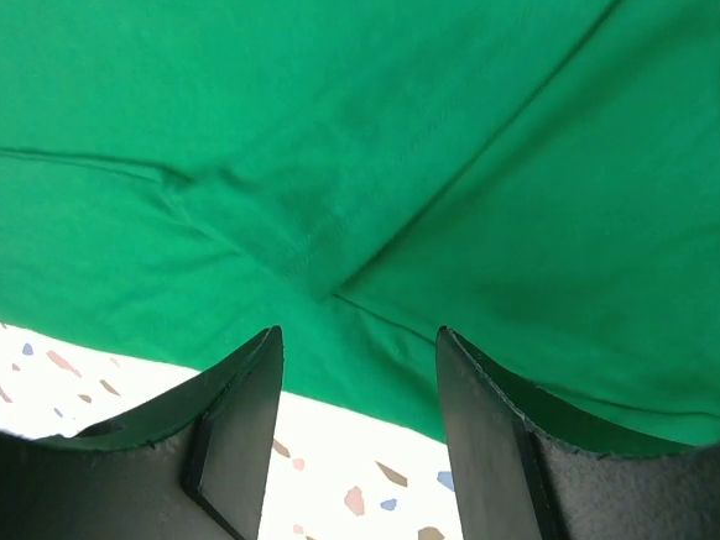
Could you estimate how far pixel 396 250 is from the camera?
0.172 metres

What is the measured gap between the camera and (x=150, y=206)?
0.213 meters

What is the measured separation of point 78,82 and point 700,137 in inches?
8.96

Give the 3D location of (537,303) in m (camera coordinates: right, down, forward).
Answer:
(0.058, 0.011, 0.158)

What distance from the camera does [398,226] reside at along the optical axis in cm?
16.8

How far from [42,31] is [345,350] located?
0.183 m

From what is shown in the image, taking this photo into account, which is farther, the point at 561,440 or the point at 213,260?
the point at 213,260

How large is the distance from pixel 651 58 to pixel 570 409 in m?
0.096

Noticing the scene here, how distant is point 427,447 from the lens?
206 mm

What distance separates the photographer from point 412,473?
8.48 inches

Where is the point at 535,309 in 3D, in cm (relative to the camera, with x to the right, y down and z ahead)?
(5.7, 1.3, 15.9)

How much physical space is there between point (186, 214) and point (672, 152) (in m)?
0.174

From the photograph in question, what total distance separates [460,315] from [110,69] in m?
0.169

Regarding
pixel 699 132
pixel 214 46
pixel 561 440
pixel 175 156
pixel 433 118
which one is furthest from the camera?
pixel 175 156

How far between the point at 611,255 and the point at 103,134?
8.13 inches

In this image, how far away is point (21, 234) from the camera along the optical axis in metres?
0.260

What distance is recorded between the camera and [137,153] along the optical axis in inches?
8.20

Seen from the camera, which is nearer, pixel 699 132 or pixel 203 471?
pixel 203 471

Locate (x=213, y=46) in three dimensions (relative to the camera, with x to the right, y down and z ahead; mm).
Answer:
(-52, -80, 174)

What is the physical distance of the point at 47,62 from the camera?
0.687 ft

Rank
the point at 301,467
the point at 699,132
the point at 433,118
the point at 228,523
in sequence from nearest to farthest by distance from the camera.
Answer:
the point at 228,523 < the point at 699,132 < the point at 433,118 < the point at 301,467

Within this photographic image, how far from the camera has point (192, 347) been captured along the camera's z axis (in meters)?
0.235

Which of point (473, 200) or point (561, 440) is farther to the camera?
point (473, 200)
